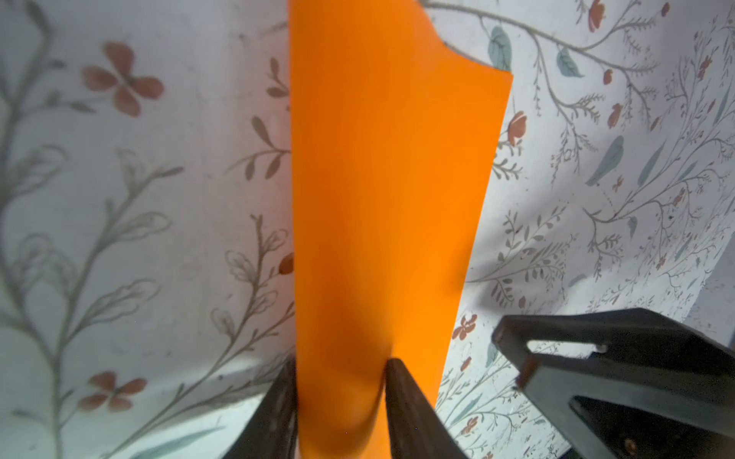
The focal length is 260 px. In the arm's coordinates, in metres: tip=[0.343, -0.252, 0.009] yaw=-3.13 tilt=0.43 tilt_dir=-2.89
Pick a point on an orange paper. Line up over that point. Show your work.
Orange paper: at (384, 293)
Where the gripper would land: (343, 375)
Offset right in the image ≈ 0.014 m
Offset up in the image ≈ 0.029 m
Image right, in the arm's axes = (cos(yaw), sin(yaw)) = (cos(-3.13), sin(-3.13)) = (-1.000, -0.012)
Image up, in the arm's axes = (-sin(yaw), cos(yaw)) = (0.012, -1.000)
Move = offset right · image right + offset up · image up = 0.014 · (-1.000, -0.012) + 0.029 · (0.012, -1.000) = (-0.014, -0.029) m
Goal = tip + move = (0.343, -0.252) + (-0.014, -0.029) = (0.329, -0.281) m
Distance to move = √((-0.014)² + (-0.029)²) = 0.032 m
Already lined up (within 0.02 m)? 0.032 ≥ 0.02, so no
